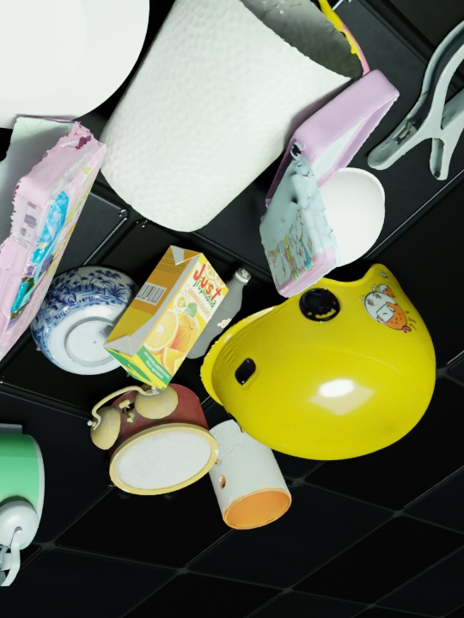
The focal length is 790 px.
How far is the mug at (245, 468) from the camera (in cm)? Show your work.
Opposite edges: (227, 420), (263, 526)
True size across the view: about 13.3 cm
Size in the image = sqrt((263 - 227)^2 + (526 - 420)^2) = 112 px
Depth = focal length * true size / size in the image = 790 * 13.3 / 112 = 93.8 cm
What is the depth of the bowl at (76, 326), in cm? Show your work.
Opposite edges: (83, 266), (83, 375)
True size across the view: about 10.1 cm
Size in the image = 375 - 266 = 109 px
Depth = focal length * true size / size in the image = 790 * 10.1 / 109 = 73.2 cm
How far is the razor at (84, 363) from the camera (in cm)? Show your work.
Opposite edges: (38, 348), (120, 365)
True size across the view: about 8.3 cm
Size in the image = sqrt((120 - 38)^2 + (365 - 348)^2) = 84 px
Depth = focal length * true size / size in the image = 790 * 8.3 / 84 = 78.1 cm
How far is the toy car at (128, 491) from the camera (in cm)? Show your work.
Opposite edges: (108, 471), (171, 499)
True size across the view: about 8.3 cm
Size in the image = sqrt((171 - 108)^2 + (499 - 471)^2) = 69 px
Depth = focal length * true size / size in the image = 790 * 8.3 / 69 = 95.0 cm
